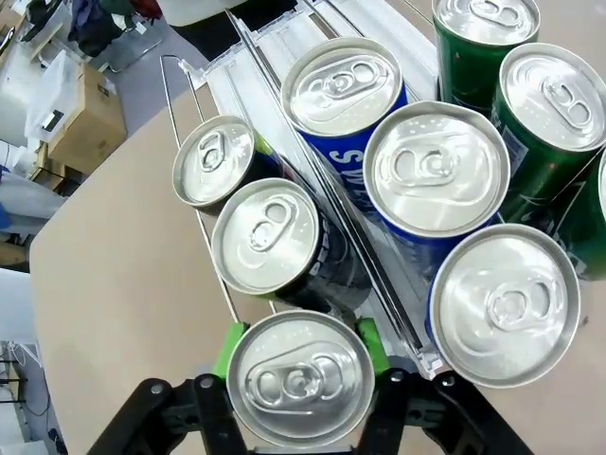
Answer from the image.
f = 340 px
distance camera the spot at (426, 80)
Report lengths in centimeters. 26.0 centimeters from the camera.
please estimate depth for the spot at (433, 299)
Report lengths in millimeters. Approximately 98 millimeters.
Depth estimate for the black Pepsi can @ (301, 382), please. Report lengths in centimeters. The depth is 10.2 centimeters.
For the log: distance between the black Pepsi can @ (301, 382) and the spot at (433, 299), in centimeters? 4.9 centimeters
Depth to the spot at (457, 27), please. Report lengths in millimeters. Somewhere near 119 millimeters.
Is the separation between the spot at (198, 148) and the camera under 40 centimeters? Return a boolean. True
